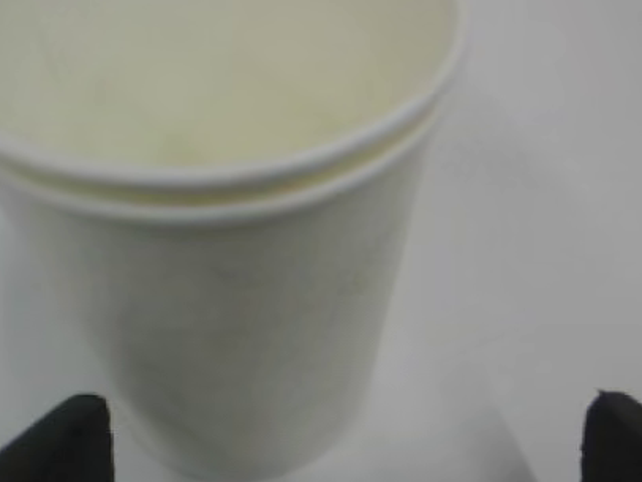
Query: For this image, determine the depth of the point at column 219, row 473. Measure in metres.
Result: ~0.148 metres
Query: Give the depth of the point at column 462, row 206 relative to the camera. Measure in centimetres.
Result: ~20.2 centimetres
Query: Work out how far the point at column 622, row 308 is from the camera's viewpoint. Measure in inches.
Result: ~7.0 inches
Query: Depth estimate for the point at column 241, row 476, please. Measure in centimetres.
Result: ~14.9 centimetres
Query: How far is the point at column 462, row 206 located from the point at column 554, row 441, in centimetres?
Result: ~6.8 centimetres
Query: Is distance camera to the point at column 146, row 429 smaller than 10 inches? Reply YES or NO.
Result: YES
